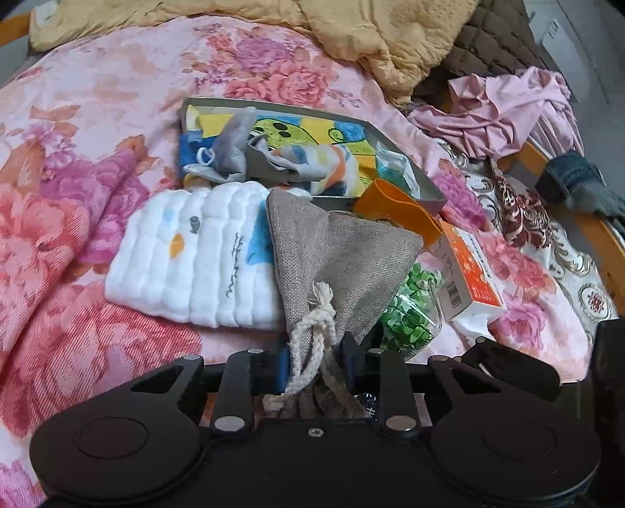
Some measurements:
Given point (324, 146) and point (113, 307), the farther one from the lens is point (324, 146).
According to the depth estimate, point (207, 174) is 214 millimetres from the camera.
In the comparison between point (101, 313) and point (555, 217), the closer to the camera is point (101, 313).
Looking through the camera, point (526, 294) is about 340 millimetres away.
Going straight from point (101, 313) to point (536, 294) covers 490 millimetres.
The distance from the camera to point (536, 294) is 335 millimetres.
